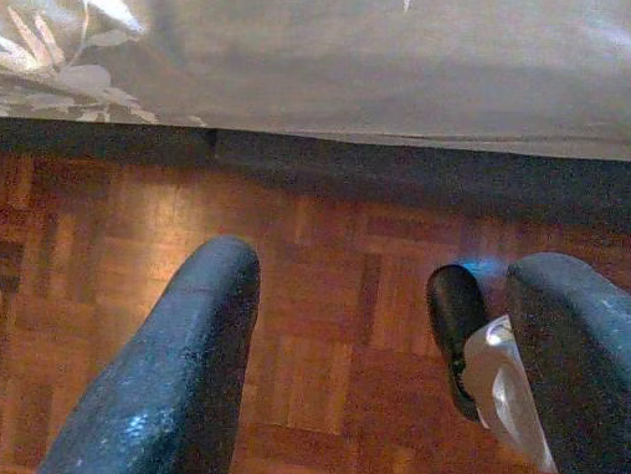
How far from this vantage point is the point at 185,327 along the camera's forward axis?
0.226 feet

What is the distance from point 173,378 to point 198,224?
68.6 cm

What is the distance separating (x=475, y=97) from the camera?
297 millimetres

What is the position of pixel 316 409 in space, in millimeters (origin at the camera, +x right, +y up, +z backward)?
(1, -241, -702)

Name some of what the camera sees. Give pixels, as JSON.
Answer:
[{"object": "parquet floor", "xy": [133, 317]}]

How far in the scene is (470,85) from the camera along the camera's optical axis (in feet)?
0.935

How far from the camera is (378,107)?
0.329 metres

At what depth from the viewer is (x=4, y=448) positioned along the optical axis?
2.545 ft

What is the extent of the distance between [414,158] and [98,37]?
0.242 metres

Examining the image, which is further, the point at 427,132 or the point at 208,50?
the point at 427,132

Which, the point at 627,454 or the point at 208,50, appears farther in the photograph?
the point at 208,50

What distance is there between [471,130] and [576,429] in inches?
11.57

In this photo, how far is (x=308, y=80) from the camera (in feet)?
1.005

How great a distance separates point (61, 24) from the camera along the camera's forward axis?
0.960 feet

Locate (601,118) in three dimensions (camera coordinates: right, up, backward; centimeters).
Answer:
(17.1, 7.1, -29.1)

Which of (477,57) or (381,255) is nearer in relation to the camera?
(477,57)

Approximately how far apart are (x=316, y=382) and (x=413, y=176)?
1.264ft

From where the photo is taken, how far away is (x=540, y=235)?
0.653 meters
